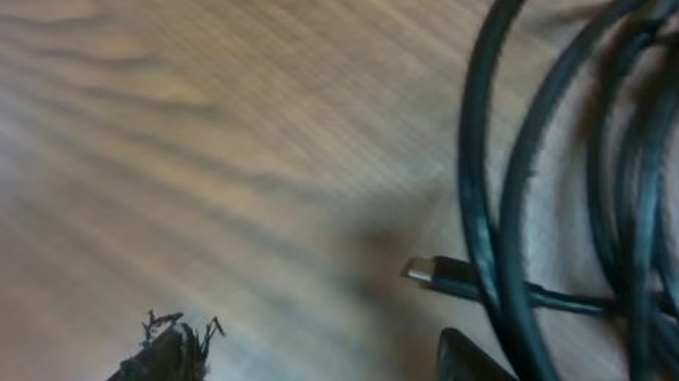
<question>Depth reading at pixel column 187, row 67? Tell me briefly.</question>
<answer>It's 6.6 in away.</answer>
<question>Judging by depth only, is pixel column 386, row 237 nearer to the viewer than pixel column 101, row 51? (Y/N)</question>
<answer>Y.</answer>
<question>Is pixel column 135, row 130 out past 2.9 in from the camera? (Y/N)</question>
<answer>Y.</answer>
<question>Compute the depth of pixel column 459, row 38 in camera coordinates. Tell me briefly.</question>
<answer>It's about 6.0 in away.</answer>
